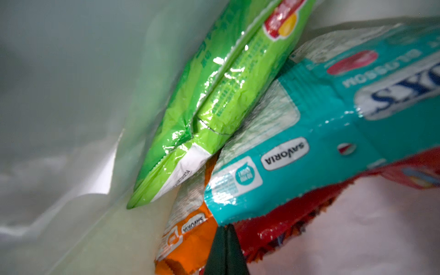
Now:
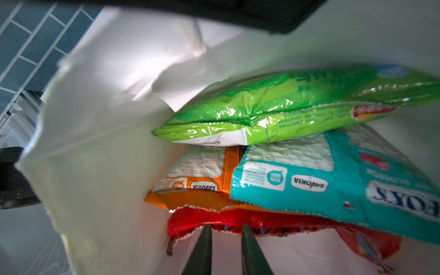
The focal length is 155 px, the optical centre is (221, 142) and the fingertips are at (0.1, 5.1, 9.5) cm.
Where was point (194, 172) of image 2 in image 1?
[182, 214]
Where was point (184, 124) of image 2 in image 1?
[143, 181]
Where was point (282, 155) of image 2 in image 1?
[241, 143]
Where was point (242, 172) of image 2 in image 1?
[211, 192]
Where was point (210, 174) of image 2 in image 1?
[195, 206]
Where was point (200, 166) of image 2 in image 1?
[185, 204]
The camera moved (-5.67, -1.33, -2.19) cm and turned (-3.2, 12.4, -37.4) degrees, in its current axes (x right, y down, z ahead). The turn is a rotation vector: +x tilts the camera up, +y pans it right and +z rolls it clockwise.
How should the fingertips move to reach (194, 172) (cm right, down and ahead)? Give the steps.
Match in image 1: (182, 214)
Lens distortion: small
With the camera's turn undone = (182, 214) rotated by (3.2, -12.4, 37.4) degrees = (109, 159)
Parallax in x = 109 - 194 = -85 px
Pixels from centre = 109 - 221 = -112 px
Depth = (focal length * move right - pixels from centre * move ahead) / parallax = (155 * (-5.67) - (-112) * (-2.19)) / (-85) = (-878.85 - 245.28) / (-85) = -1124.13 / (-85) = 13.2 cm
Right of the camera ≈ -2.3 cm
Down from the camera ≈ 2.4 cm
Offset = (right, down, depth) - fingertips = (-2.3, 2.4, 13.2) - (0.1, 5.1, 9.5) = (-2.4, -2.7, 3.7) cm
Would the fingertips close on that exact spot? no
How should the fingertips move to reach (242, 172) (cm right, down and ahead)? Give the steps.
Match in image 1: (211, 192)
Lens distortion: small
With the camera's turn undone = (211, 192) rotated by (3.2, -12.4, 37.4) degrees = (152, 158)
Parallax in x = 152 - 242 = -90 px
Pixels from centre = 152 - 221 = -69 px
Depth = (focal length * move right - pixels from centre * move ahead) / parallax = (155 * (-5.67) - (-69) * (-2.19)) / (-90) = (-878.85 - 151.11) / (-90) = -1029.96 / (-90) = 11.4 cm
Right of the camera = (x - centre x) * depth / focal length = (242 - 221) * 11.4 / 155 = 1.5 cm
Down from the camera = (y - centre y) * depth / focal length = (172 - 142) * 11.4 / 155 = 2.2 cm
Offset = (right, down, depth) - fingertips = (1.5, 2.2, 11.4) - (0.1, 5.1, 9.5) = (1.4, -2.9, 1.9) cm
Would the fingertips close on that exact spot? no
